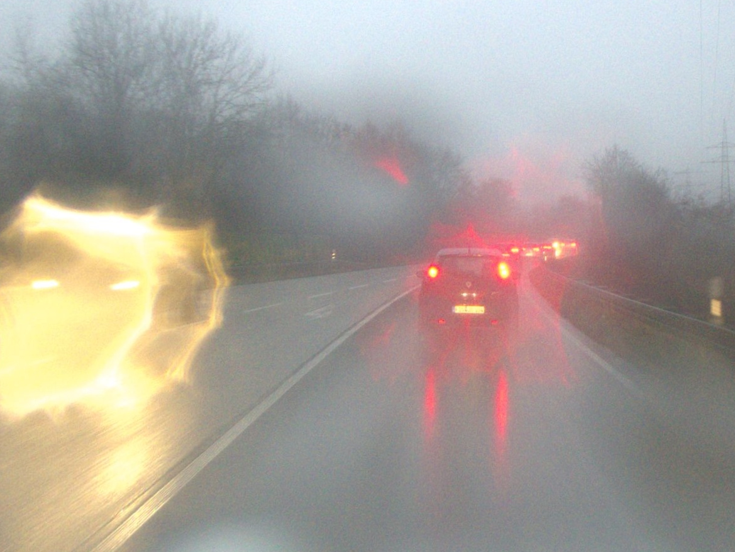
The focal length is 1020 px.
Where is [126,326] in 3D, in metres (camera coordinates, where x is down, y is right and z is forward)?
(0.84, -4.23, 18.55)

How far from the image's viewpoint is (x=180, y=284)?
62.1 feet

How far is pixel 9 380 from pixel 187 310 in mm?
7266

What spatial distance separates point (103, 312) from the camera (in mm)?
18558

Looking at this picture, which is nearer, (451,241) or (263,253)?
(451,241)

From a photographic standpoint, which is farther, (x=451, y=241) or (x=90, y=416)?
(x=451, y=241)

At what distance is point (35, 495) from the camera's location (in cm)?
650

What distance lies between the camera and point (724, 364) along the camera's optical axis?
13.0m

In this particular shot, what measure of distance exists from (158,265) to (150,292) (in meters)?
0.48

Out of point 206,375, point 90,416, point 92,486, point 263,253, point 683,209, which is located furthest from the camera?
point 263,253

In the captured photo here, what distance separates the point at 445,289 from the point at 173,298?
5837 millimetres

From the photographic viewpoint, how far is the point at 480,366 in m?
15.3

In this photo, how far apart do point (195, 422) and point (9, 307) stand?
14738 mm

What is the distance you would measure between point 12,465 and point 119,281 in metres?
11.4

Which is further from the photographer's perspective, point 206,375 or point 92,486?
point 206,375

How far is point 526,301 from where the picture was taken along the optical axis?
15.2 m

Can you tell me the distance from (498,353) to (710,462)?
4240 mm

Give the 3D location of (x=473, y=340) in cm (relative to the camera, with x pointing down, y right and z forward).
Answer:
(94, 161, 1540)

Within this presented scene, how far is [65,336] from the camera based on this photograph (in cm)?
1834

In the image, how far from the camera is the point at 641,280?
32283 mm

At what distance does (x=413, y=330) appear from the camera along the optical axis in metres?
15.5

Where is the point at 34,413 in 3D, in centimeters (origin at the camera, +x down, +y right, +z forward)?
(118, -300, 959)

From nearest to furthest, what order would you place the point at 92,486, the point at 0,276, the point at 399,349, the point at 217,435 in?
the point at 92,486 < the point at 217,435 < the point at 399,349 < the point at 0,276
